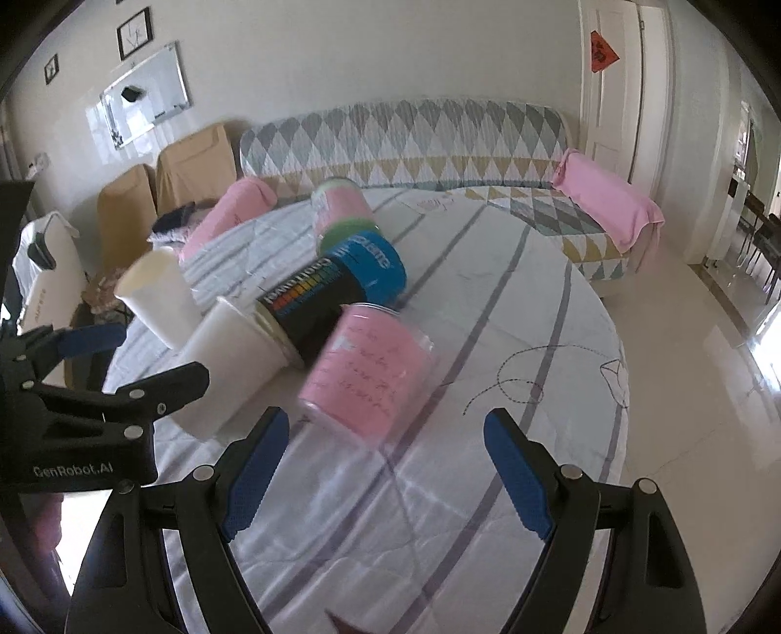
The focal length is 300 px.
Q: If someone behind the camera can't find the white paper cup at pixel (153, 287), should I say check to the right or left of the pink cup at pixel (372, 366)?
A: left
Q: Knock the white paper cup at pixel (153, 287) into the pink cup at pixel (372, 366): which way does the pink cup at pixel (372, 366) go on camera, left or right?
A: right
